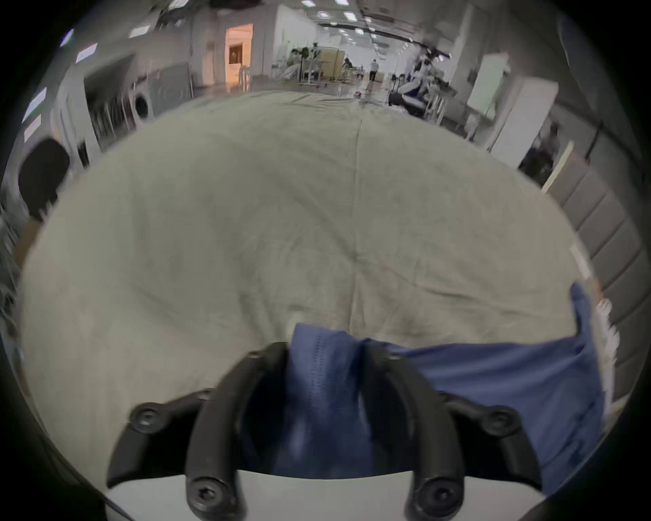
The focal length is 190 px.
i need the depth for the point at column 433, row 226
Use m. 0.158 m.
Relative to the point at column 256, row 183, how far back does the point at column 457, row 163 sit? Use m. 0.104 m.
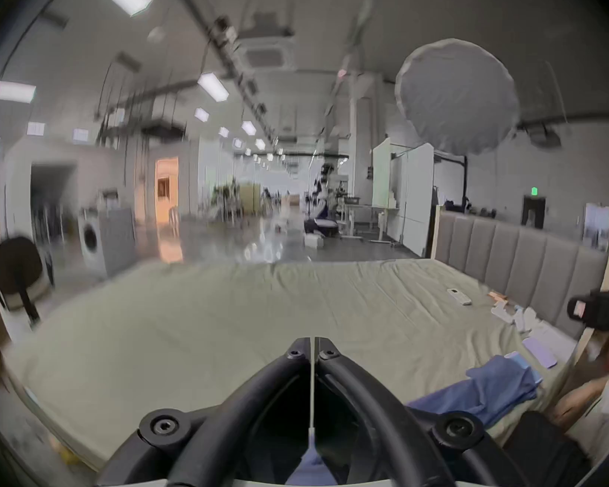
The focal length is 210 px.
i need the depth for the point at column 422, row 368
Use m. 0.408 m.
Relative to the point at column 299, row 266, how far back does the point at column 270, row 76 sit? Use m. 4.527 m.
